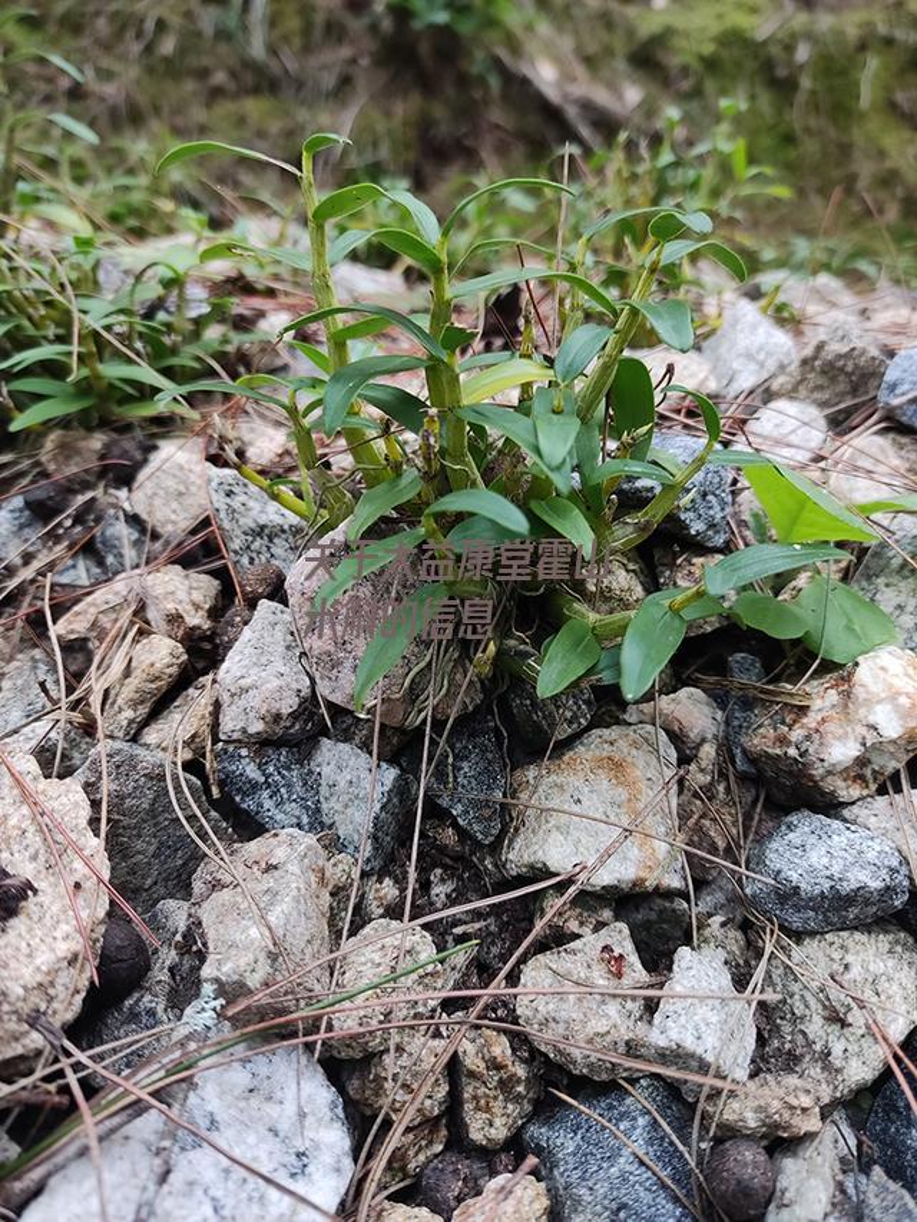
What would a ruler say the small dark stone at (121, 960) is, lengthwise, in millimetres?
14 millimeters
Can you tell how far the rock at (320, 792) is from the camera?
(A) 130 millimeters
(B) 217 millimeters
B
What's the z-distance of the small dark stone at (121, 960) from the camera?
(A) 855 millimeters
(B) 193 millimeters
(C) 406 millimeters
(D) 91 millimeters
B
